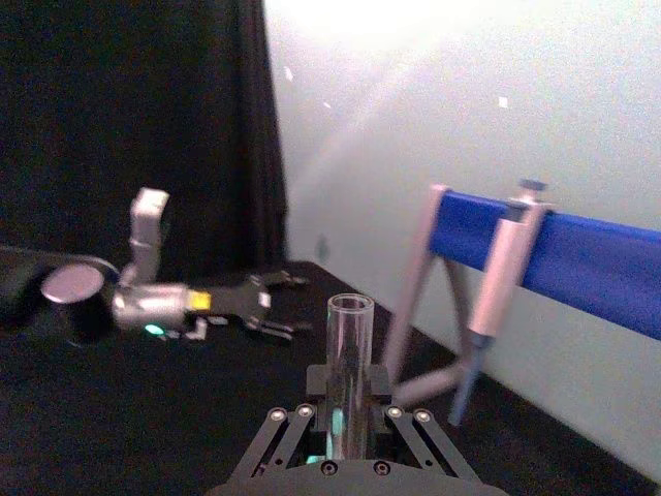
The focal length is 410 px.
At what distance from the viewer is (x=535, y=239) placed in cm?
34.4

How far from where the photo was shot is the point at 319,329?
2.296 ft

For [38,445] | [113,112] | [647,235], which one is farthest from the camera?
[113,112]

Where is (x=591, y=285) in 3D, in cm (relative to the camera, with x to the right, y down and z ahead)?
(19.8, 2.8, 30.3)

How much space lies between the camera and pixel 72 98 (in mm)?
852

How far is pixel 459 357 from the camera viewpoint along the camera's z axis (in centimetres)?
60.8

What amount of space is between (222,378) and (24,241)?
62.7 cm

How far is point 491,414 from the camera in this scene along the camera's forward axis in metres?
0.488

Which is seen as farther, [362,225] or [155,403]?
[362,225]

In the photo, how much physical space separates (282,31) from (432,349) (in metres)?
0.772

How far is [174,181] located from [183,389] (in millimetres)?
588

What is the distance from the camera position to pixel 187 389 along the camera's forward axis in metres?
0.547

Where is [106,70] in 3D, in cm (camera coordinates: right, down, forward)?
(-47.6, -38.2, 86.8)

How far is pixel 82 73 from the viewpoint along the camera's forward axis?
84.9 centimetres

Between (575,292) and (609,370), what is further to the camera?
(609,370)

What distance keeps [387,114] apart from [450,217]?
30.7 cm

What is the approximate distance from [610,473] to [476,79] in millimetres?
460

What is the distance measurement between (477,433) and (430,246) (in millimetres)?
222

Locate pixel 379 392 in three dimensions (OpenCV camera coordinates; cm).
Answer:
(1.8, 5.1, 14.5)

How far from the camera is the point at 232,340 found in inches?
26.39

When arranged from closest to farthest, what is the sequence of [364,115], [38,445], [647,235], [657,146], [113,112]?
[647,235] < [657,146] < [38,445] < [364,115] < [113,112]

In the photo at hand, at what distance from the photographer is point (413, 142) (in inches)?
24.74

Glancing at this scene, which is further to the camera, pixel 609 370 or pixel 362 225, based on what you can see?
pixel 362 225
